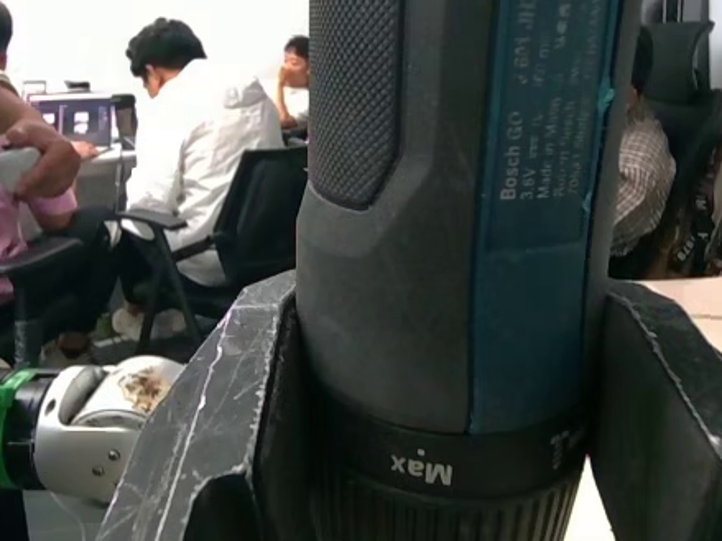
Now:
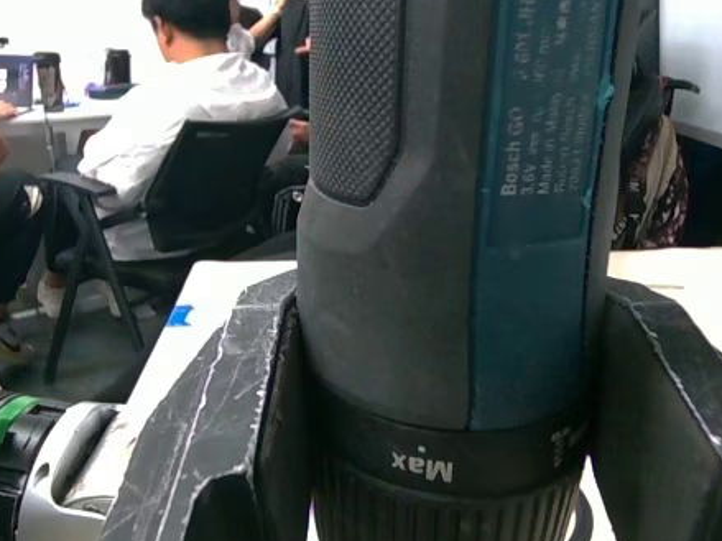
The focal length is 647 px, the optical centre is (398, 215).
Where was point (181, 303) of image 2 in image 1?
hidden
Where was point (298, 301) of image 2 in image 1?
on the gripper
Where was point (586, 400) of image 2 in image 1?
on the gripper
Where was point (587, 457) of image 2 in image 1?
on the gripper
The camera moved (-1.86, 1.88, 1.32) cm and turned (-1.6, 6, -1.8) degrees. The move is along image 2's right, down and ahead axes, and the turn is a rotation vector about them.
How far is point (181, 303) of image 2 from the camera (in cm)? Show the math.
Match in image 1: hidden, so can't triangulate
Depth by eye ~ 57.3 cm
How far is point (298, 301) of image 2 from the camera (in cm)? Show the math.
Match in image 1: it moves with the camera, so can't triangulate
Depth by eye ~ 8.0 cm
